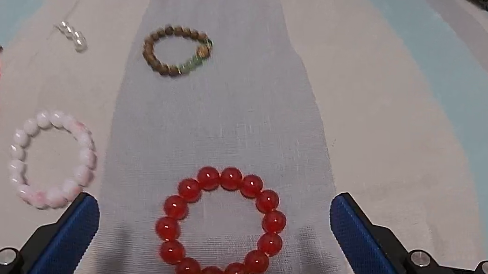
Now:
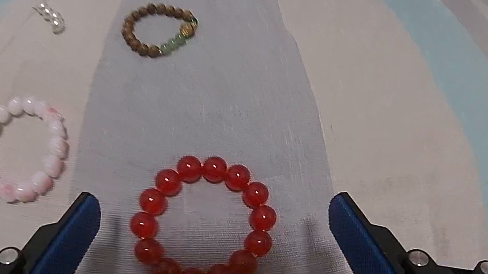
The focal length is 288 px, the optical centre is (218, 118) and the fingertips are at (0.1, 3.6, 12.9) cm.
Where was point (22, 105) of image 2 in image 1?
[50, 118]
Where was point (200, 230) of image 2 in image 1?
[218, 233]
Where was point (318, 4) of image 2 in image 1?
[323, 24]
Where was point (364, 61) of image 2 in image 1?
[365, 77]
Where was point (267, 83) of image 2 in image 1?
[276, 100]
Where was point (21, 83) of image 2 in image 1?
[47, 98]
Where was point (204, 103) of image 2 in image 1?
[220, 119]
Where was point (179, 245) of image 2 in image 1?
[199, 246]
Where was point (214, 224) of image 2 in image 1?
[230, 227]
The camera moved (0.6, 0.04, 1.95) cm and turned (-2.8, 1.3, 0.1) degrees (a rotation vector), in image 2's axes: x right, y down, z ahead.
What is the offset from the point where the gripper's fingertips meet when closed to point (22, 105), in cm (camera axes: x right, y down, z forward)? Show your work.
Same point in image 1: (50, 118)
Lens distortion: too large to triangulate
Depth ≈ 16.2 cm
Right of the camera ≈ -13.2 cm
Down from the camera ≈ -0.9 cm
From the fingertips = (right, down, depth) − fingertips = (-13.2, -0.9, 16.2) − (0.1, 3.6, 12.9) = (-13.3, -4.5, 3.3) cm
Would closing now pinch that exact spot? no
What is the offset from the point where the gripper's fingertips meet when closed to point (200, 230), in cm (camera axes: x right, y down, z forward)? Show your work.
Same point in image 1: (218, 233)
Lens distortion: small
Without the rotation = (218, 233) rotated by (2.8, -1.3, -0.1) degrees = (212, 217)
Disparity in y = 217 − 230 = -13 px
Pixels from centre = 217 − 118 = 99 px
Depth = (focal length × move down − pixels from centre × move ahead) ÷ disparity = (288 × 0.04 − 99 × 1.95) ÷ (-13) = (11.52 − 193.05) ÷ (-13) = -181.53 ÷ (-13) = 14.0 cm
Right of the camera ≈ -0.9 cm
Down from the camera ≈ 5.8 cm
From the fingertips = (right, down, depth) − fingertips = (-0.9, 5.8, 14.0) − (0.1, 3.6, 12.9) = (-1.0, 2.2, 1.1) cm
Would closing now pinch that exact spot? no
